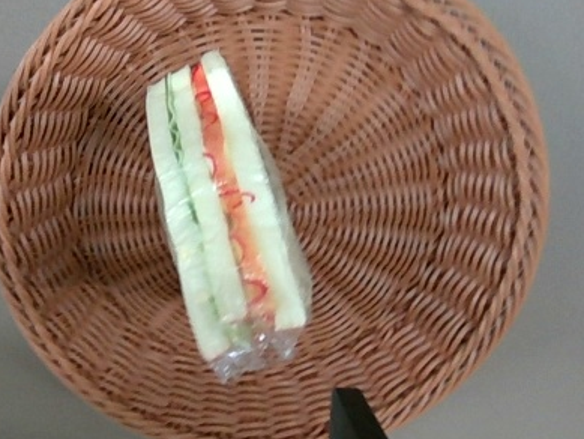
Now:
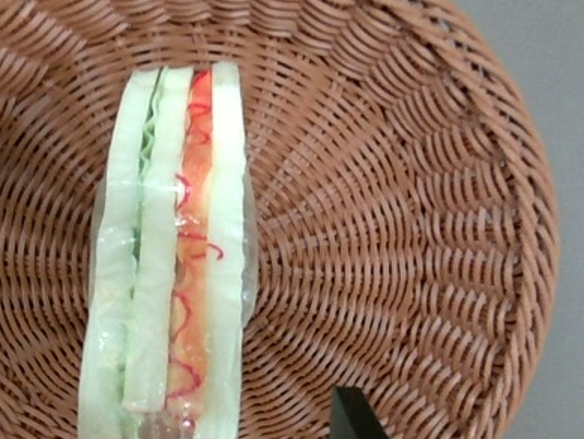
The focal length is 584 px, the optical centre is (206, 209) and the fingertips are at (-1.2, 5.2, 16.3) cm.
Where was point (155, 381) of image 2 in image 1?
[234, 298]
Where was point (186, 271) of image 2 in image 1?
[233, 218]
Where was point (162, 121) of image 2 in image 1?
[181, 117]
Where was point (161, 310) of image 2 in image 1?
[222, 251]
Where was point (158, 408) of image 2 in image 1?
[242, 315]
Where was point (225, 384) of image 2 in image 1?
[284, 284]
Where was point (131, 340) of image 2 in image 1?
[211, 278]
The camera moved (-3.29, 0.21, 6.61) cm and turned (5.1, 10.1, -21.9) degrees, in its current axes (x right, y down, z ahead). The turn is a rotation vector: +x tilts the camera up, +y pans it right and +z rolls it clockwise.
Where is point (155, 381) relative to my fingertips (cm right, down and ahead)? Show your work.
Match in image 1: (234, 298)
Lens distortion: small
Corrected for the turn = (234, 298) rotated by (-5.1, -10.1, 21.9) degrees = (86, 337)
Parallax in x = 86 - 155 = -69 px
Pixels from centre = 86 - 206 = -120 px
Depth = (focal length · move right - pixels from centre · move ahead) / parallax = (584 · (-3.29) - (-120) · 6.61) / (-69) = (-1921.36 - (-793.2)) / (-69) = -1128.16 / (-69) = 16.4 cm
Right of the camera = (x - centre x) · depth / focal length = (155 - 206) · 16.4 / 584 = -1.4 cm
Down from the camera = (y - centre y) · depth / focal length = (381 - 209) · 16.4 / 584 = 4.8 cm
From the fingertips = (right, down, depth) - fingertips = (-1.4, 4.8, 16.4) - (-1.2, 5.2, 16.3) = (-0.2, -0.4, 0.1) cm
Between the fingers? yes
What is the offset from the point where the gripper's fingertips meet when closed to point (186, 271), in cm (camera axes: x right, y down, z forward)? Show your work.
Match in image 1: (233, 218)
Lens distortion: small
Corrected for the turn = (233, 218) rotated by (-5.1, -10.1, 21.9) degrees = (117, 259)
Parallax in x = 117 - 186 = -69 px
Pixels from centre = 117 - 206 = -89 px
Depth = (focal length · move right - pixels from centre · move ahead) / parallax = (584 · (-3.29) - (-89) · 6.61) / (-69) = (-1921.36 - (-588.29)) / (-69) = -1333.07 / (-69) = 19.3 cm
Right of the camera = (x - centre x) · depth / focal length = (186 - 206) · 19.3 / 584 = -0.7 cm
Down from the camera = (y - centre y) · depth / focal length = (271 - 209) · 19.3 / 584 = 2.0 cm
From the fingertips = (right, down, depth) - fingertips = (-0.7, 2.0, 19.3) - (-1.2, 5.2, 16.3) = (0.5, -3.2, 3.0) cm
Between the fingers? no
